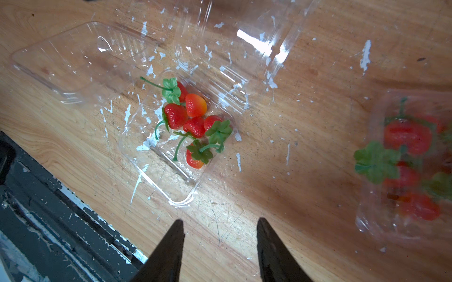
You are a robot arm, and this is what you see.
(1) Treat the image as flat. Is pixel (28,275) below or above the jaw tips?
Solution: below
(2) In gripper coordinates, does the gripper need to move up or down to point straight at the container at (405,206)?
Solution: down
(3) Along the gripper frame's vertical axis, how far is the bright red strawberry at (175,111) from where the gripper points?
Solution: up by 0.038 m
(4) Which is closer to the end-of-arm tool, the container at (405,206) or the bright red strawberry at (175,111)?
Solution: the bright red strawberry
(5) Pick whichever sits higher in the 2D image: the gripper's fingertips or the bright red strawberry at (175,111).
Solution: the bright red strawberry at (175,111)
